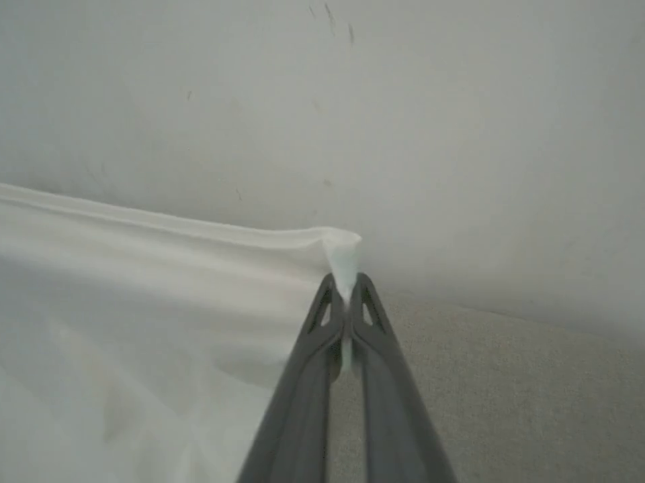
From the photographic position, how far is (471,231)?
1.165 ft

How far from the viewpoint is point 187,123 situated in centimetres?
36.5

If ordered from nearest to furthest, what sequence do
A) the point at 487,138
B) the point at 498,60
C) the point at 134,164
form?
1. the point at 498,60
2. the point at 487,138
3. the point at 134,164

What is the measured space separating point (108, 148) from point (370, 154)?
330 millimetres

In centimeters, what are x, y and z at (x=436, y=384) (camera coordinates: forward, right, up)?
(26.4, 9.3, -11.7)

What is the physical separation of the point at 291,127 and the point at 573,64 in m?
0.241

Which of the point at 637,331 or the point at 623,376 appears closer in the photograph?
the point at 623,376

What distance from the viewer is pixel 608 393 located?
0.851 feet

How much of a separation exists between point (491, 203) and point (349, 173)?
15.0cm

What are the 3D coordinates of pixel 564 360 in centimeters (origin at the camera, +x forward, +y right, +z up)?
(28.7, 22.4, -11.1)

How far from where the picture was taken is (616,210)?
0.289m

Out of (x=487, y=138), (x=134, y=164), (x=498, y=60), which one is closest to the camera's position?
(x=498, y=60)

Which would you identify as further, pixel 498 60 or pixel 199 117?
pixel 199 117

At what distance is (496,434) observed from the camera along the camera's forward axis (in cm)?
23.4

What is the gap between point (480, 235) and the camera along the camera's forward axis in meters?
0.356

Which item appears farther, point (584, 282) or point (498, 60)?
point (584, 282)

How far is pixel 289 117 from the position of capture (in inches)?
12.79

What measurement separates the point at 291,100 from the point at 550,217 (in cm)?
28.0

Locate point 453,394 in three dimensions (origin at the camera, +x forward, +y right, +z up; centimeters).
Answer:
(25.8, 10.5, -12.3)

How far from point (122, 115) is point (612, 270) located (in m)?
0.573

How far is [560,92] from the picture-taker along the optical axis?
239 mm

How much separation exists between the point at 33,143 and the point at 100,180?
0.098 m

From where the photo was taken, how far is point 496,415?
0.802ft
